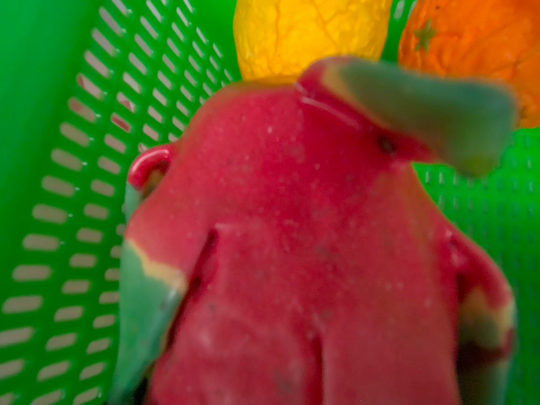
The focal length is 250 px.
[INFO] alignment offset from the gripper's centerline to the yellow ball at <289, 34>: 0.7 cm to the right, 10.3 cm up
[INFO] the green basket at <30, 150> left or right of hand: left
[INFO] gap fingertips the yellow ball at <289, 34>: 11.3 cm
